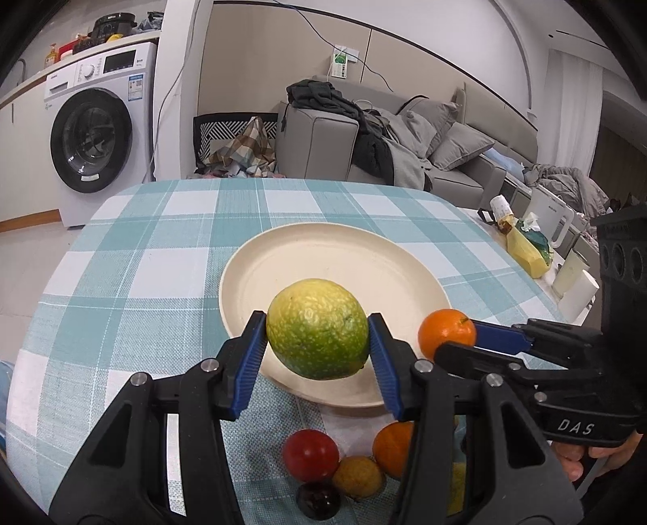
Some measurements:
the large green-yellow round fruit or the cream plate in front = the large green-yellow round fruit
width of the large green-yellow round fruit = 44 mm
